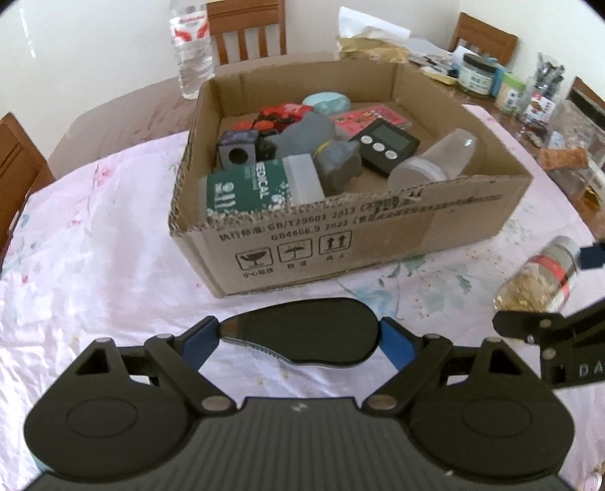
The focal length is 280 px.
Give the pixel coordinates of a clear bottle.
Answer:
(434,162)

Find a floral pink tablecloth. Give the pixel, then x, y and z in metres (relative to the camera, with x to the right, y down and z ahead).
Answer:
(94, 246), at (-0.195, -0.008, 0.217)

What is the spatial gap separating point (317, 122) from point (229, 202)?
0.104 metres

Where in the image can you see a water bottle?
[190, 49]

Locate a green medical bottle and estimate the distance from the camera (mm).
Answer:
[249, 188], 172 mm

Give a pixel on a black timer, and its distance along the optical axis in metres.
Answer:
(385, 145), 0.238 metres

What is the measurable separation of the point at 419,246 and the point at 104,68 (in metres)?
1.322

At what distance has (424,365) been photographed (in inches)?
2.93

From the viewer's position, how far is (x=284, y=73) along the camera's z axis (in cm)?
28.2

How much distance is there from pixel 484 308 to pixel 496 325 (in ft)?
0.145

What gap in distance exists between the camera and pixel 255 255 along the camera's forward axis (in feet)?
0.507

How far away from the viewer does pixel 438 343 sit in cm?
8.8

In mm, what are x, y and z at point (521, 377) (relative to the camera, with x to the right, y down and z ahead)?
(64, 35, 56)

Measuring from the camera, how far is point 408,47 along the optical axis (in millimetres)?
867

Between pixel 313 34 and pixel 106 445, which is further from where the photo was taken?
pixel 313 34

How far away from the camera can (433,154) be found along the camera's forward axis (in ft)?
0.587

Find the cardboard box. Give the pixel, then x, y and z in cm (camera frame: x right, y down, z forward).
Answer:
(378, 241), at (4.9, -0.8, 17.0)

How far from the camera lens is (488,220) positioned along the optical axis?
0.584 ft

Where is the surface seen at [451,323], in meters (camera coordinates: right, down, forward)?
(0.107, 0.049, 0.174)

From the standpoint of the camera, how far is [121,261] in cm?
20.7

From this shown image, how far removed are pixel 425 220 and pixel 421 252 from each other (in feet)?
0.127

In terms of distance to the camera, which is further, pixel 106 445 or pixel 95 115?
pixel 95 115

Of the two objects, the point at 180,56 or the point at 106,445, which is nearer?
the point at 106,445
